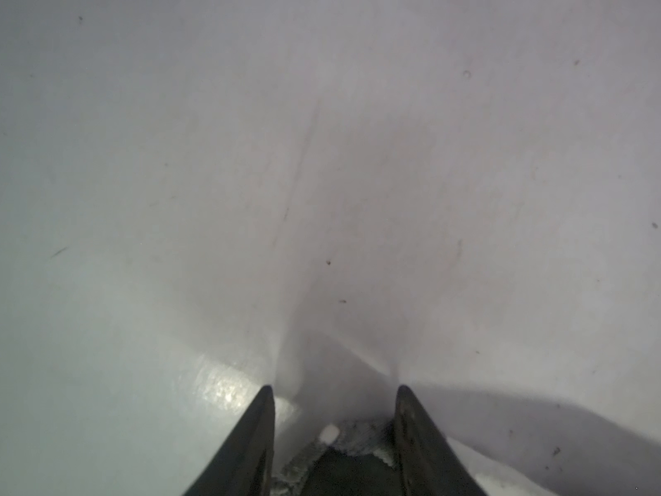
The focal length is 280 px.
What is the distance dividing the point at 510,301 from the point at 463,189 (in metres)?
0.039

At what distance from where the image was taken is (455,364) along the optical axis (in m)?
0.097

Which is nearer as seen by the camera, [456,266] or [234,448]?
[234,448]

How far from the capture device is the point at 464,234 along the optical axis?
0.293ft

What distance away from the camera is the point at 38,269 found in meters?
0.095

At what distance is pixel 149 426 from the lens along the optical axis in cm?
10.4

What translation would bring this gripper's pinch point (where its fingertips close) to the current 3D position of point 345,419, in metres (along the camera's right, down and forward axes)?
(0.003, 0.008, 0.007)

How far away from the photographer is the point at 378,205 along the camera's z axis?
0.089 meters

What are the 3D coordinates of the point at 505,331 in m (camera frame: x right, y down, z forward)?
(0.060, 0.027, 0.094)

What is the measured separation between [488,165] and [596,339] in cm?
6.8

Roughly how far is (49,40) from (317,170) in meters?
0.087

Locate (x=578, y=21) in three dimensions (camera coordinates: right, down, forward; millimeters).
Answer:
(73, -62, 79)

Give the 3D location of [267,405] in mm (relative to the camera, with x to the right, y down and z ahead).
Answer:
(-19, 45, 86)

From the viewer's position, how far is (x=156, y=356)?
3.91 inches

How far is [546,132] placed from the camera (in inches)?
3.29

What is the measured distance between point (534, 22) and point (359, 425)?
0.437ft

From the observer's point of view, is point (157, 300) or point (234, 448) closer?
point (234, 448)

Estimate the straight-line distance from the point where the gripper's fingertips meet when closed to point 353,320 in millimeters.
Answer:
27

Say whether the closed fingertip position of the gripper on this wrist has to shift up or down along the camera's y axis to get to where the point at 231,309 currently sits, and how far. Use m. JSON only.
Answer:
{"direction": "up", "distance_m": 0.030}

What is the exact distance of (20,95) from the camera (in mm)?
87

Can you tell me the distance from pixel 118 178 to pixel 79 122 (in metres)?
0.019

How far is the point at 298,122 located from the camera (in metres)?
0.086

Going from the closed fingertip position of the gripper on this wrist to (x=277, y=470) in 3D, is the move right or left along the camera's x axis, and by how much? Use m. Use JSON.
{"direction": "left", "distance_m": 0.022}

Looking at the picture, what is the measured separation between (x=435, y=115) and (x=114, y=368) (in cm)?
13.4
